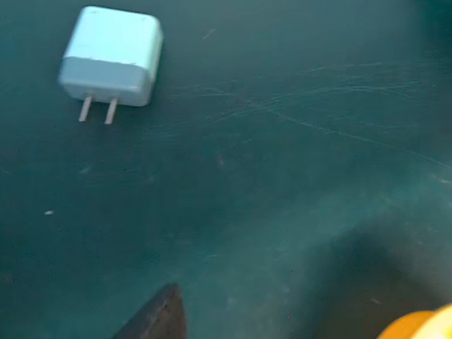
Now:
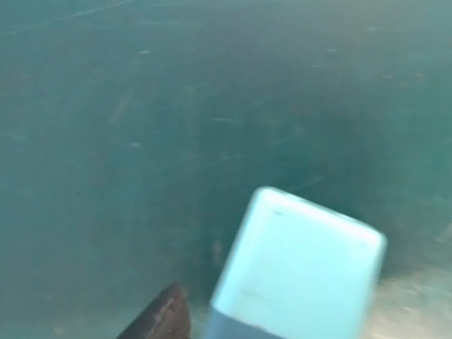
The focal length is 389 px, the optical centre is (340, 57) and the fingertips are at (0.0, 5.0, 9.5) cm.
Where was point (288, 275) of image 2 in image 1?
[102, 33]
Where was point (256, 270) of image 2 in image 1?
[86, 35]
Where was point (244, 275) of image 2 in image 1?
[77, 36]
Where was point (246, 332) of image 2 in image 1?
[83, 61]
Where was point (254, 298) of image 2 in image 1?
[86, 47]
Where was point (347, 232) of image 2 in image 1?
[133, 11]
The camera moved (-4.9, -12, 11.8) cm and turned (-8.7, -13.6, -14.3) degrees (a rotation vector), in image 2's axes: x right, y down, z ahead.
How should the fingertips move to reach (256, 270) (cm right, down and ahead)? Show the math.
Same point in image 1: (86, 35)
Lens distortion: small
With the camera's turn undone = (86, 35) rotated by (8.7, 13.6, 14.3) degrees = (215, -66)
Disparity in y = -66 − 270 = -336 px
Pixels from centre = -66 − 57 = -123 px
Depth = (focal length × move down − pixels from centre × move ahead) / disparity = (389 × (-12) − (-123) × 11.8) / (-336) = (-4668 − (-1451.4)) / (-336) = -3216.6 / (-336) = 9.6 cm
Right of the camera ≈ -2.1 cm
Down from the camera ≈ 4.9 cm
From the fingertips = (right, down, depth) − fingertips = (-2.1, 4.9, 9.6) − (0.0, 5.0, 9.5) = (-2.1, -0.1, 0.1) cm
Between the fingers? maybe
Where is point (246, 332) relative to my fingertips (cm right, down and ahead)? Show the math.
Same point in image 1: (83, 61)
Lens distortion: small
With the camera's turn undone = (83, 61) rotated by (8.7, 13.6, 14.3) degrees = (208, -42)
Disparity in y = -42 − 332 = -374 px
Pixels from centre = -42 − 57 = -99 px
Depth = (focal length × move down − pixels from centre × move ahead) / disparity = (389 × (-12) − (-99) × 11.8) / (-374) = (-4668 − (-1168.2)) / (-374) = -3499.8 / (-374) = 9.4 cm
Right of the camera ≈ -2.3 cm
Down from the camera ≈ 6.2 cm
From the fingertips = (right, down, depth) − fingertips = (-2.3, 6.2, 9.4) − (0.0, 5.0, 9.5) = (-2.3, 1.2, -0.1) cm
Between the fingers? maybe
